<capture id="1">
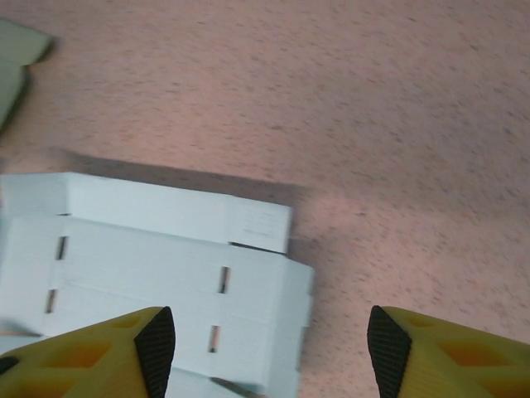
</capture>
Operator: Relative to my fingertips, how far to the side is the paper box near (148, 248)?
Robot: 99 millimeters left
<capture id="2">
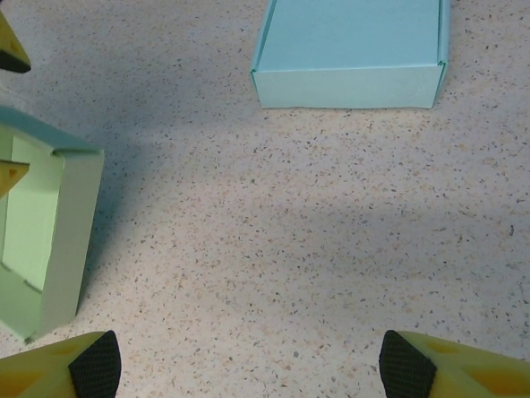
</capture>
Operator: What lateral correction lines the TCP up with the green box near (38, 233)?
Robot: 179 millimeters left
